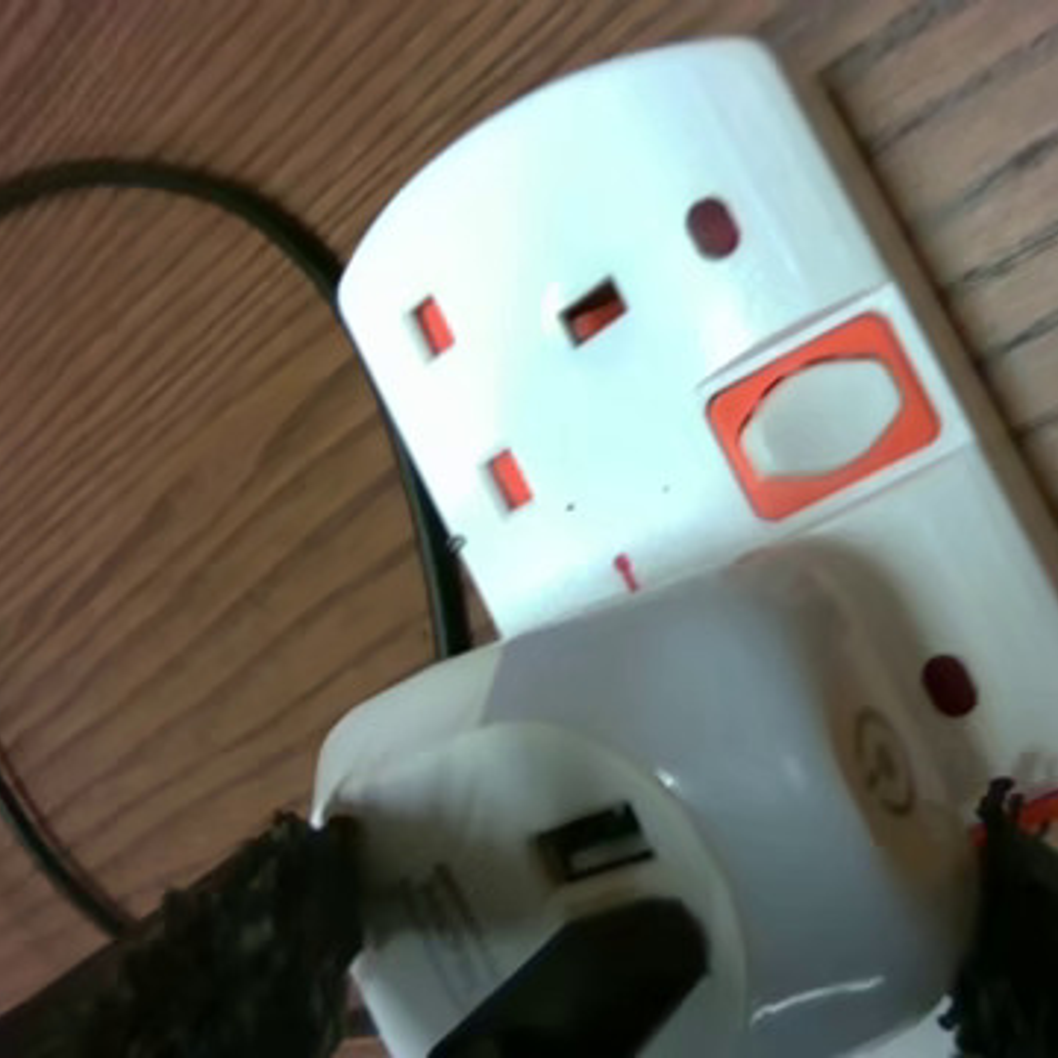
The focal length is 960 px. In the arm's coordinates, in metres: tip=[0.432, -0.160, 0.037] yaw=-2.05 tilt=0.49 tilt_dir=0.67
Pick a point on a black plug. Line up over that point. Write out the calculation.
Black plug: pixel (583, 956)
Where the gripper would land: (671, 874)
Gap right in the image: about 0.003 m
Gap up in the image: about 0.005 m, ignoring height (the point only appears below the landing spot because of the viewpoint)
Image right, in the arm's axes = (cos(yaw), sin(yaw)) = (cos(-2.05), sin(-2.05)) = (-0.461, -0.887)
Image up, in the arm's axes = (-sin(yaw), cos(yaw)) = (0.887, -0.461)
Move = gap right * image right + gap up * image up = 0.003 * (-0.461, -0.887) + 0.005 * (0.887, -0.461) = (0.003, -0.005) m
New position = tip + move = (0.432, -0.160) + (0.003, -0.005) = (0.435, -0.165) m
Length of the move = sqrt(0.003^2 + (-0.005)^2) = 0.006 m
Lined up before moving (within 0.02 m)? 0.006 < 0.02, so yes
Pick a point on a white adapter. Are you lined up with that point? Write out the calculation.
White adapter: pixel (653, 794)
Where the gripper would land: (671, 874)
Gap right in the image: about 0.005 m
Gap up in the image: about 0.016 m
Image right, in the arm's axes = (cos(yaw), sin(yaw)) = (cos(-2.05), sin(-2.05)) = (-0.461, -0.887)
Image up, in the arm's axes = (-sin(yaw), cos(yaw)) = (0.887, -0.461)
Move = gap right * image right + gap up * image up = 0.005 * (-0.461, -0.887) + 0.016 * (0.887, -0.461) = (0.012, -0.012) m
New position = tip + move = (0.432, -0.160) + (0.012, -0.012) = (0.444, -0.172) m
Length of the move = sqrt(0.012^2 + (-0.012)^2) = 0.017 m
Lined up (within 0.02 m)? 0.017 < 0.02, so yes
